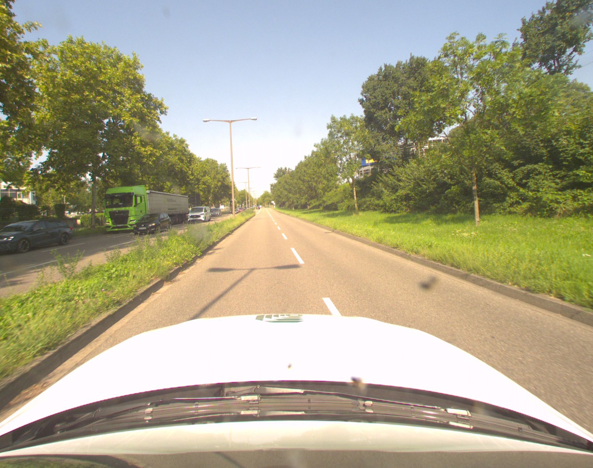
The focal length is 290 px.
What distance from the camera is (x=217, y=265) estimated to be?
7.92 meters

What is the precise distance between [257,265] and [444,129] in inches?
432

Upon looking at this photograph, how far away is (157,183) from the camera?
3558 cm

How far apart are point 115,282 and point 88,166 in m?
18.7

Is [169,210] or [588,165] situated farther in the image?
[169,210]

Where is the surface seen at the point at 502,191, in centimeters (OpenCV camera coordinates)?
(990, -211, 1466)

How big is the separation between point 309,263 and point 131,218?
19.2 m

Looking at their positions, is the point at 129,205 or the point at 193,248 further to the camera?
the point at 129,205

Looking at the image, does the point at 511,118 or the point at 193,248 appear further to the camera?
the point at 511,118

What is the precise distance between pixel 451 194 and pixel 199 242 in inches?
561

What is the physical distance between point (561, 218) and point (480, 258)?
23.5ft

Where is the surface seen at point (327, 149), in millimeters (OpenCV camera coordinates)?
(2657, -7357, 24924)

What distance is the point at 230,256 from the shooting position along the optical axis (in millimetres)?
9248

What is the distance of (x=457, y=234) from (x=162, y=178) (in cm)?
3495

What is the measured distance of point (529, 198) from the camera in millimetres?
12370

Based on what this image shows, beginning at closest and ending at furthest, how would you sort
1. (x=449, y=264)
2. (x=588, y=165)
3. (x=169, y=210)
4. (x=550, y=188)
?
(x=449, y=264), (x=588, y=165), (x=550, y=188), (x=169, y=210)

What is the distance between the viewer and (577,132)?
12.0 meters

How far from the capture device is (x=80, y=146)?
18377 mm

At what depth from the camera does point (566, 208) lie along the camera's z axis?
437 inches

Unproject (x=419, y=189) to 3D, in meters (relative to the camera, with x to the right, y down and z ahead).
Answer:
(8.25, -3.05, 20.10)

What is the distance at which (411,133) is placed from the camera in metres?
12.1

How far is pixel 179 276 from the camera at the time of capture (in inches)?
261

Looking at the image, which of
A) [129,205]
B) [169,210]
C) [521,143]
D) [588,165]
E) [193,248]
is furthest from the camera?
[169,210]
